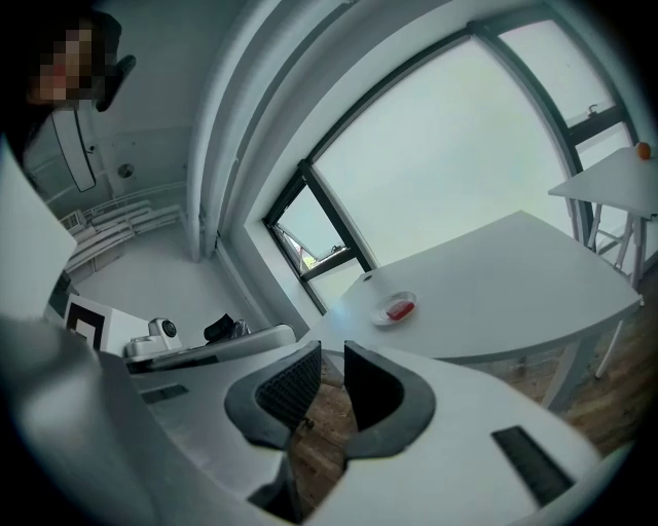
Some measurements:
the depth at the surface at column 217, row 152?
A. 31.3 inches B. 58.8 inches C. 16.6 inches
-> A. 31.3 inches
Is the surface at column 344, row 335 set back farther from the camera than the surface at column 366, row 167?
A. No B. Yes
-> A. No
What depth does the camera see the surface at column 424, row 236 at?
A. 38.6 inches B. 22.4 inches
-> A. 38.6 inches
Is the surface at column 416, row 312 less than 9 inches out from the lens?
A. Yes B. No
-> B. No
